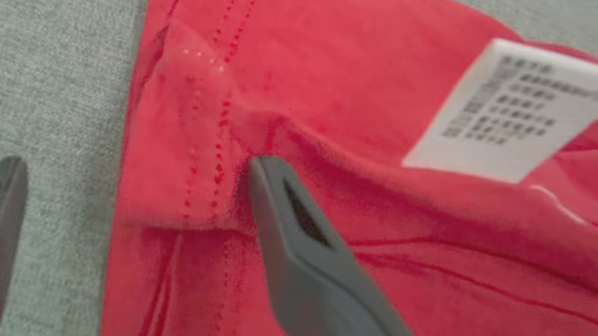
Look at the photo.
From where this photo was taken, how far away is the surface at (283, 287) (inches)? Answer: Roughly 3.2 inches.
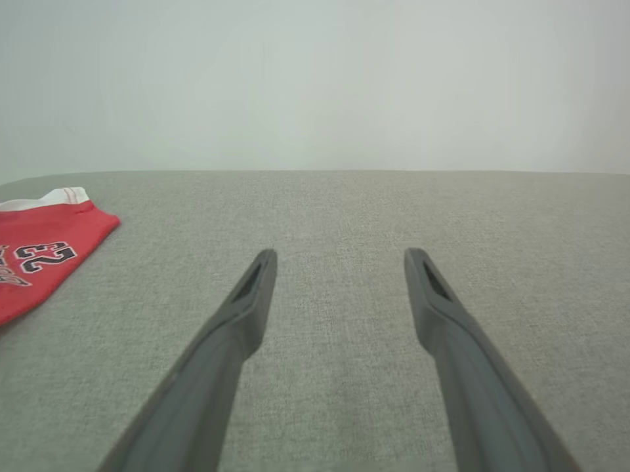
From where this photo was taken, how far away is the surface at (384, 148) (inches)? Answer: Roughly 22.3 inches.
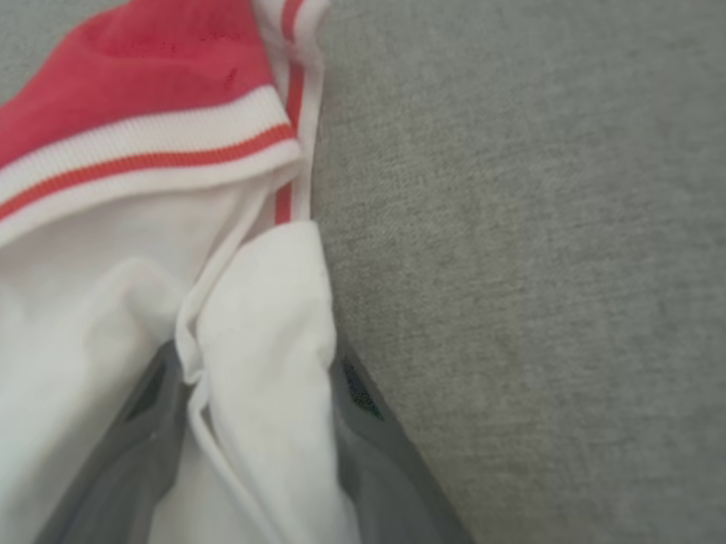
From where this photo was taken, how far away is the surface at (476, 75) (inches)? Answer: Roughly 4.3 inches.
